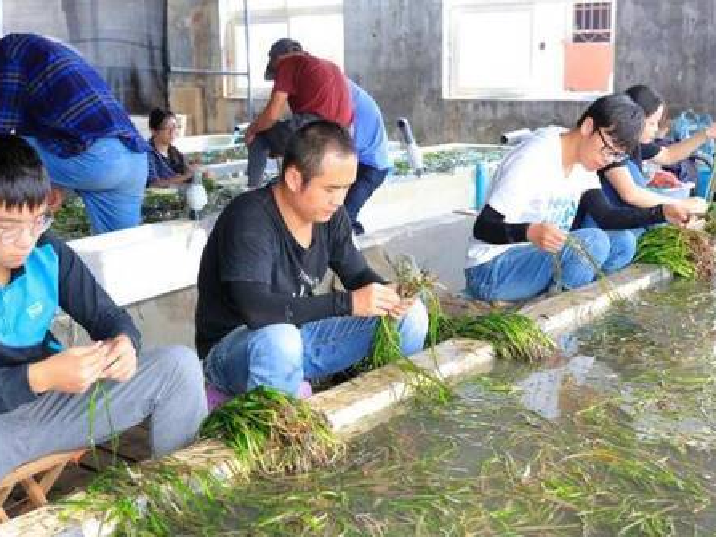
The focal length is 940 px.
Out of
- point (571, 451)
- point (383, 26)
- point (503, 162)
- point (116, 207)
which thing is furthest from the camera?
point (383, 26)

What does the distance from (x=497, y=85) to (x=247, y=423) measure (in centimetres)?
1150

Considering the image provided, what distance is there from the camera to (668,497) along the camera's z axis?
8.27 feet

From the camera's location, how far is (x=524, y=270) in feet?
15.2

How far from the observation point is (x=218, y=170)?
8.93 meters

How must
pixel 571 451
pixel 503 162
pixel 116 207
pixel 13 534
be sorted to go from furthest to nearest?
pixel 116 207 → pixel 503 162 → pixel 571 451 → pixel 13 534

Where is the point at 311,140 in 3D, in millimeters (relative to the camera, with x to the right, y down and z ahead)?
(-157, -433, 3160)

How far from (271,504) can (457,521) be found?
0.49 m

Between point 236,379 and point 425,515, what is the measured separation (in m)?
1.07

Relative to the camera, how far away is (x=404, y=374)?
129 inches

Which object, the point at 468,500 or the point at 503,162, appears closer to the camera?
the point at 468,500

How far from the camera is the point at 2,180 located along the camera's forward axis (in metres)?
2.40

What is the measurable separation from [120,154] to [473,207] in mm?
4283

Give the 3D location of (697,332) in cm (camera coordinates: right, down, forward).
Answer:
(146, 28, 402)

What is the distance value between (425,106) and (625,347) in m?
10.6

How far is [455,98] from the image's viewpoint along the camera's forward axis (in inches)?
542

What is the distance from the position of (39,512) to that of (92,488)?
149 mm

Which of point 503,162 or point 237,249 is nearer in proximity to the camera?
point 237,249

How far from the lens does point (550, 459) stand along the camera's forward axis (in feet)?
9.03

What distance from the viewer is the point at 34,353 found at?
263 centimetres

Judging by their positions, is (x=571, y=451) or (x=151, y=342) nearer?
(x=571, y=451)

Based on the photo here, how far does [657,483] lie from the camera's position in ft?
8.50

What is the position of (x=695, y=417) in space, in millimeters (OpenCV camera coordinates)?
(1109, 489, 3067)
